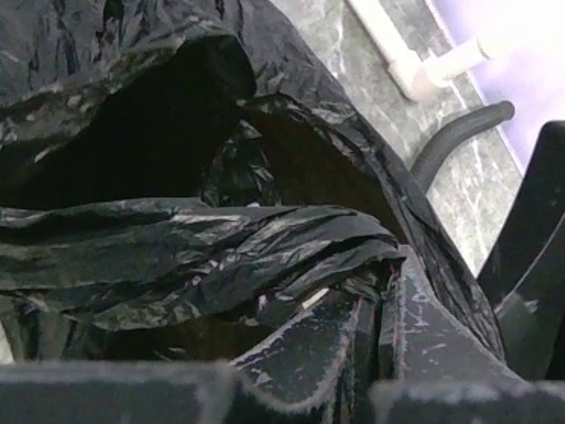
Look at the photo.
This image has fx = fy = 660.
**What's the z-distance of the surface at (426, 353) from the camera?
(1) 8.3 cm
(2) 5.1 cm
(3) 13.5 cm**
1

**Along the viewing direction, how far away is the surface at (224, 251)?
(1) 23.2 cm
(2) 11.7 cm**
2

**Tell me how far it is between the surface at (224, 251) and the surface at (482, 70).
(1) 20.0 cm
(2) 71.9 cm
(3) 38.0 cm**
2

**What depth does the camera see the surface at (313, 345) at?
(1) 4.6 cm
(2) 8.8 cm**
2

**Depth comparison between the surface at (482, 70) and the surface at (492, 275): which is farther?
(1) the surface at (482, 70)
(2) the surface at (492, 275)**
1

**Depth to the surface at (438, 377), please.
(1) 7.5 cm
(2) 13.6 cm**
1

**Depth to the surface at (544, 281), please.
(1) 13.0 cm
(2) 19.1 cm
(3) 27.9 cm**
2

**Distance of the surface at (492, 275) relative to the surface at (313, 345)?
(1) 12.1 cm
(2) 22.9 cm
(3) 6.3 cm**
1

